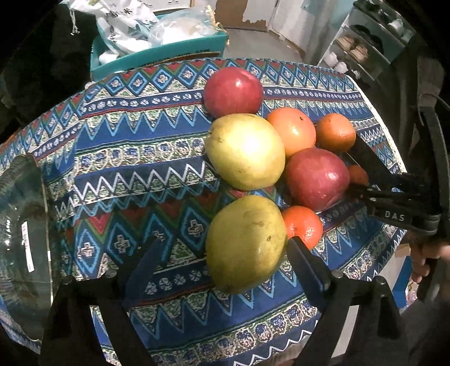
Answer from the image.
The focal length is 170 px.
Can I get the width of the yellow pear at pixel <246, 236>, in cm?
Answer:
About 6.1 centimeters.
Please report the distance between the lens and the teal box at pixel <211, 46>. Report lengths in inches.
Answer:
About 12.9 inches.
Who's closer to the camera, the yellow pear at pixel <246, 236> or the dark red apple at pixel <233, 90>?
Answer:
The yellow pear.
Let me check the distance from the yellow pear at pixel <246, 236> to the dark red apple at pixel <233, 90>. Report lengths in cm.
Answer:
About 13.9 centimeters.
